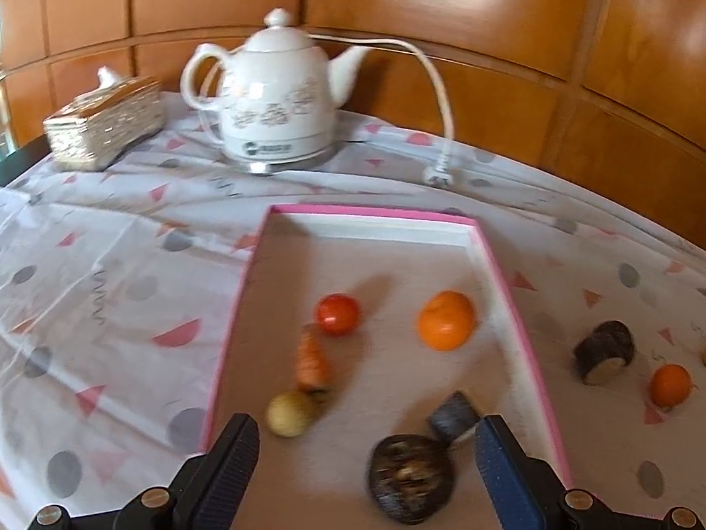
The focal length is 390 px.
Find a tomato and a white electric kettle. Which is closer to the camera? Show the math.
Tomato: at (338, 312), depth ≈ 25.2 cm
White electric kettle: at (278, 100), depth ≈ 37.1 cm
Compare the depths: 25.2 < 37.1
Answer: tomato
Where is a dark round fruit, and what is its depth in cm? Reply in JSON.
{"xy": [408, 467], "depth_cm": 17.7}
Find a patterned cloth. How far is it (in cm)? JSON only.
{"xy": [63, 315], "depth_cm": 25.1}
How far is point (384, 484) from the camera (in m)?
0.175
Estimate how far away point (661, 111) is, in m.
0.344
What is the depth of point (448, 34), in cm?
39.3
